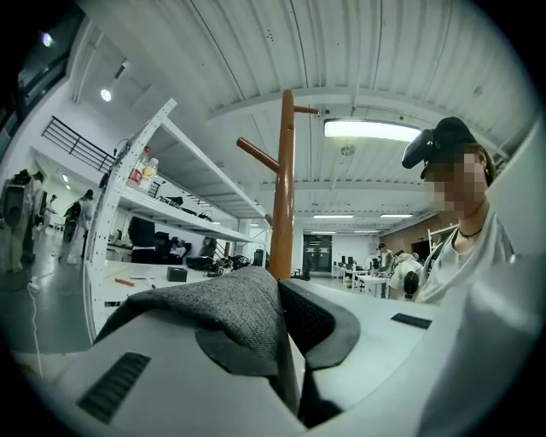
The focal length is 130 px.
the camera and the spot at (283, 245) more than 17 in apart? no
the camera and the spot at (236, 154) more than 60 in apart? yes
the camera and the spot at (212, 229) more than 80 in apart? no
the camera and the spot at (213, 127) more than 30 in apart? yes
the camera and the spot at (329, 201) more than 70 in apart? yes
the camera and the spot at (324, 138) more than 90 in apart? no
